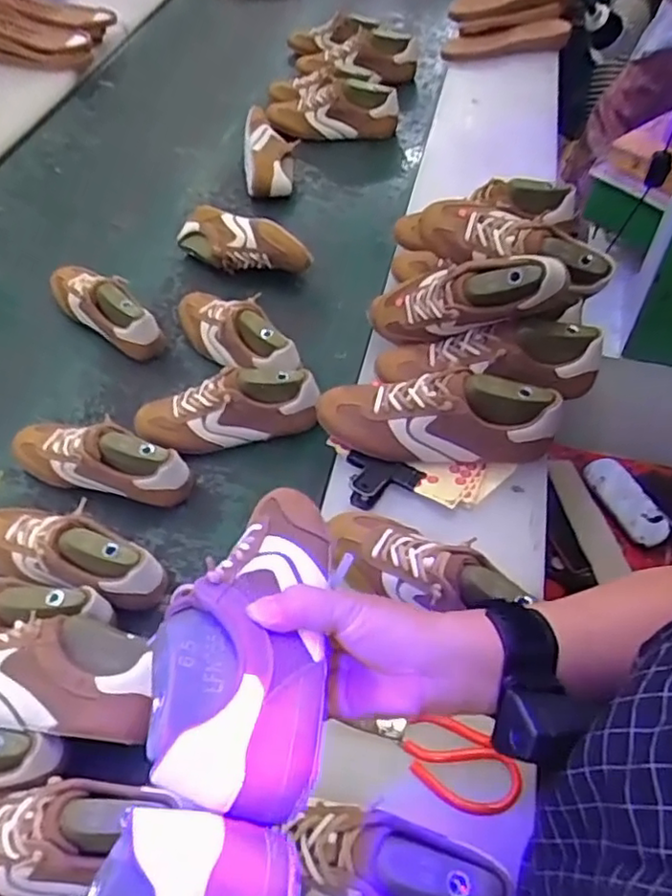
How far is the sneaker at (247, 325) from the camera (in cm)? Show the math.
Edges: (180, 301), (301, 365)
Physical size parallel to the image plane ≈ 19.9 cm
Size in pixels = sqrt((301 - 180)^2 + (365 - 301)^2) = 137 px
Focal length ≈ 640 px
Distance from the camera = focal length * physical size / size in pixels = 640 * 19.9 / 137 = 93.0 cm
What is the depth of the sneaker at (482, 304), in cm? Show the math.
Edges: (370, 320), (568, 275)
Physical size parallel to the image plane ≈ 24.6 cm
Size in pixels = sqrt((568 - 370)^2 + (320 - 275)^2) = 203 px
Distance from the camera = focal length * physical size / size in pixels = 640 * 24.6 / 203 = 77.6 cm
